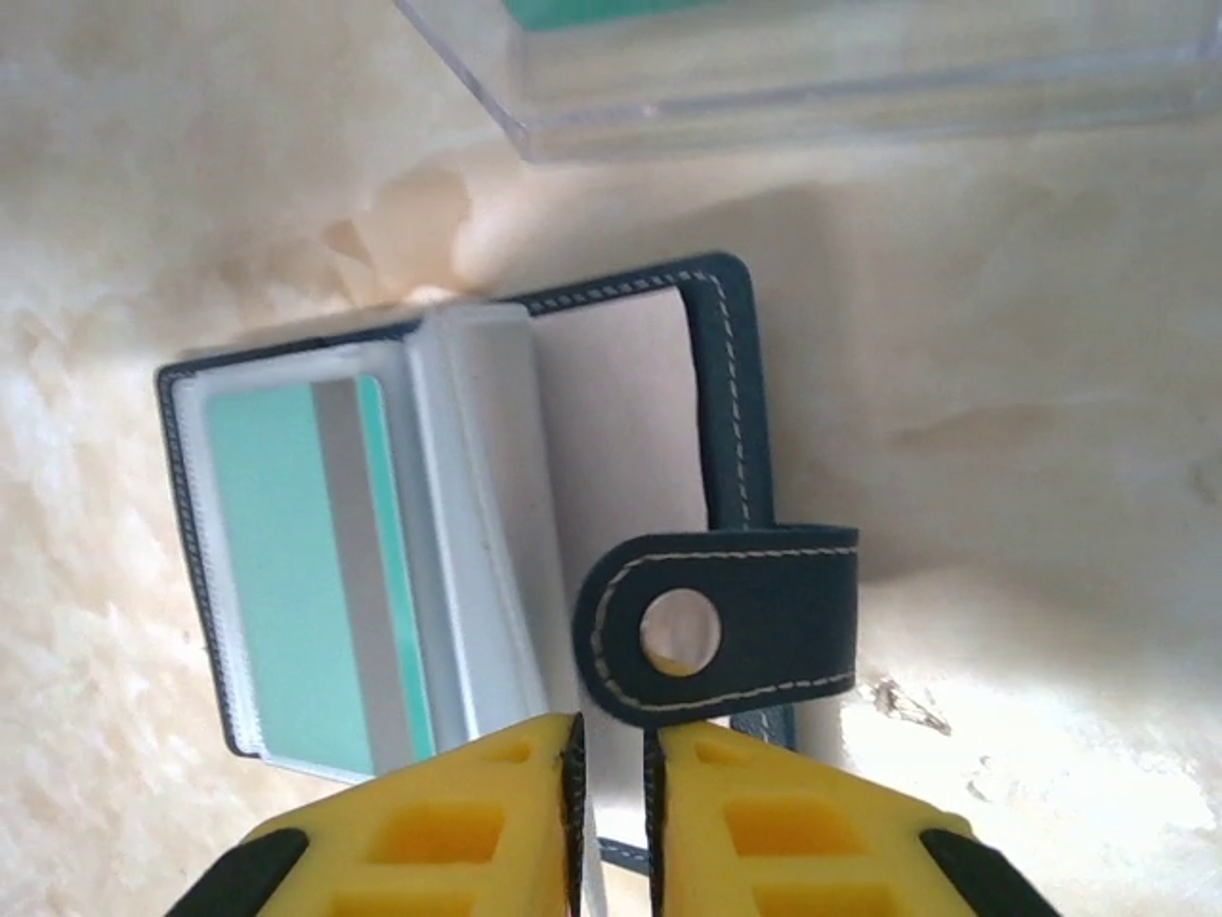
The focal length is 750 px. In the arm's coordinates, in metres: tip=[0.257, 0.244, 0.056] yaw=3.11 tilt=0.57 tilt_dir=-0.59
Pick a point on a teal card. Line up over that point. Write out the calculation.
Teal card: at (287, 574)
Spot straight below the gripper: (737, 630)
Offset right in the picture: about -0.101 m
Offset up in the picture: about -0.001 m
Picture right, in the arm's axes = (cos(yaw), sin(yaw)) = (cos(3.11), sin(3.11)) = (-1.000, 0.032)
Picture up, in the arm's axes = (-sin(yaw), cos(yaw)) = (-0.032, -1.000)
Move = offset right * picture right + offset up * picture up = -0.101 * (-1.000, 0.032) + (-0.001) * (-0.032, -1.000) = (0.101, -0.002) m
Goal = tip + move = (0.257, 0.244) + (0.101, -0.002) = (0.358, 0.242) m
Length of the move = sqrt(0.101^2 + (-0.002)^2) = 0.101 m
Lined up to begin with (within 0.02 m)? 0.101 >= 0.02, so no
